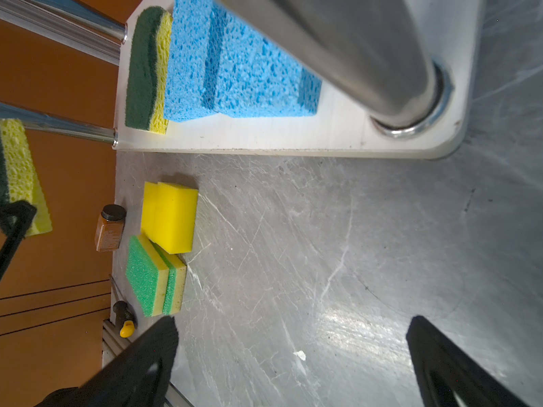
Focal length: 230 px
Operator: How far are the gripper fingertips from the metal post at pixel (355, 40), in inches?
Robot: ~3.7 in
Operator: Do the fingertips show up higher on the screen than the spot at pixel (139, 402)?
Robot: yes
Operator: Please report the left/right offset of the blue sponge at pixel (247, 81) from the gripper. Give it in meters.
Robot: 0.026 m to the left
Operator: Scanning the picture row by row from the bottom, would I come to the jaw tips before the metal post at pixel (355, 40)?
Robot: yes
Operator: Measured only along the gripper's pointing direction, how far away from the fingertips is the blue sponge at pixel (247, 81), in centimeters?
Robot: ~8.6 cm
